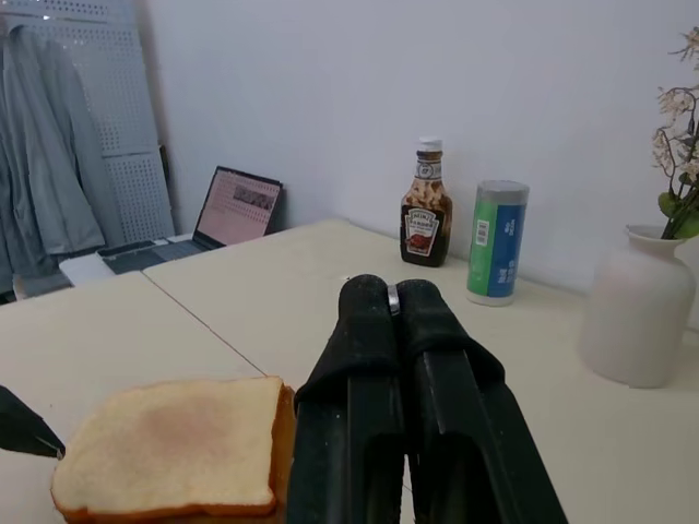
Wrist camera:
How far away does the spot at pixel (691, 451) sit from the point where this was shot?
328 mm.
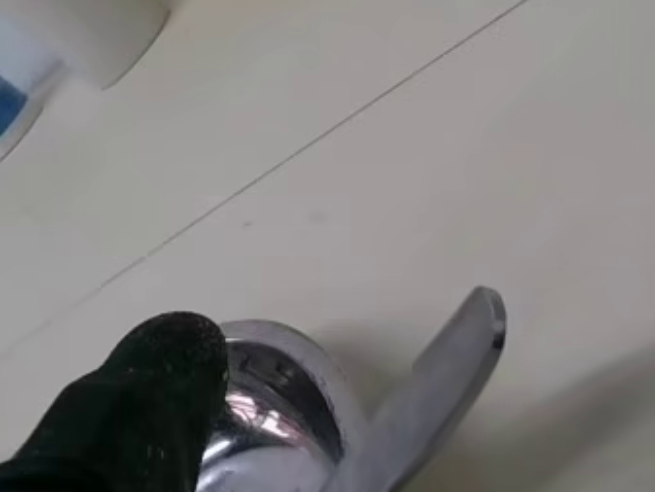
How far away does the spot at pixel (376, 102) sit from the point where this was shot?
263 mm.
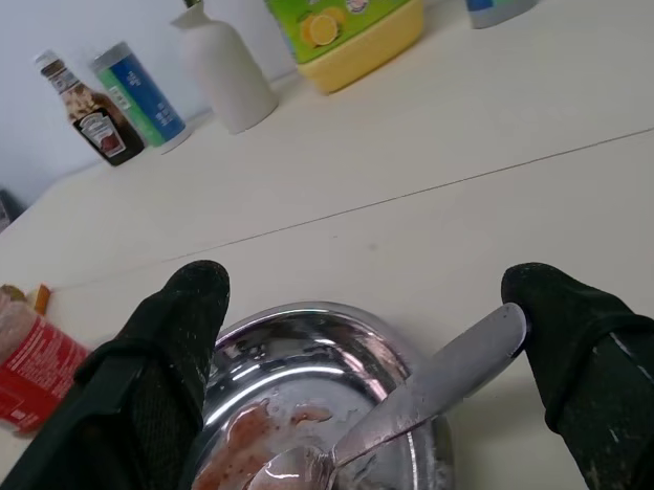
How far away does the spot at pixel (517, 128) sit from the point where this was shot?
256 mm.
